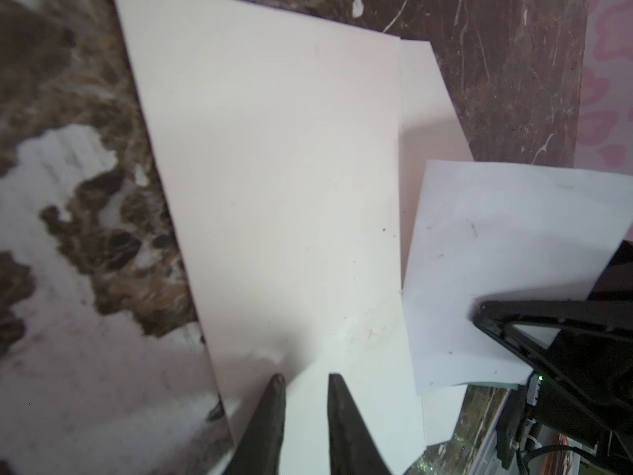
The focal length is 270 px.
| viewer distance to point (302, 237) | 3.8 in |
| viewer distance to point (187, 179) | 2.7 in |
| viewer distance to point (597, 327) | 4.9 in |
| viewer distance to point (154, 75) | 2.5 in |
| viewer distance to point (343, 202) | 4.2 in |
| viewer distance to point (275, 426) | 2.8 in |
